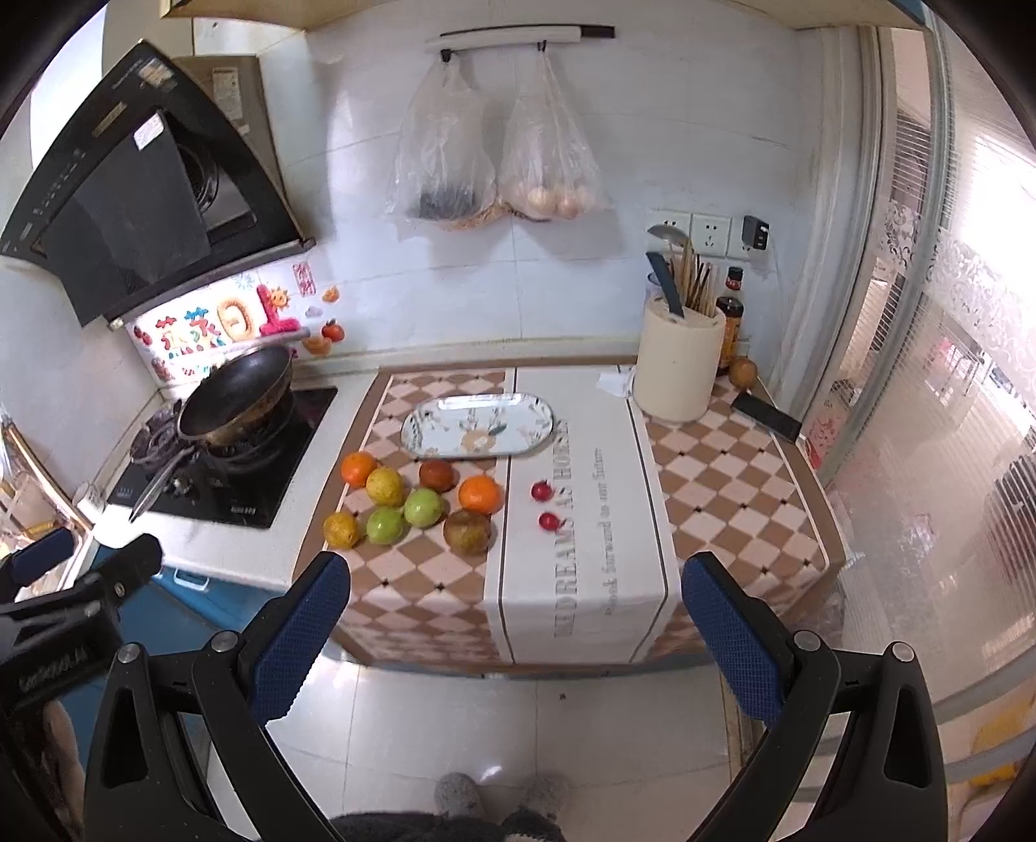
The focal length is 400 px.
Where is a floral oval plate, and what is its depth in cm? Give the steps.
Location: (465, 425)
Opposite edges: (401, 430), (553, 422)
Apparent size = sqrt((553 - 401)**2 + (430 - 422)**2) = 152 px
Actual size ~ 28.1 cm
Depth = focal length * actual size / apparent size = 400 * 28.1 / 152 = 73.9 cm
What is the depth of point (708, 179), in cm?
58.6
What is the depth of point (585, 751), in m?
0.898
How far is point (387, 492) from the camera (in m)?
0.601
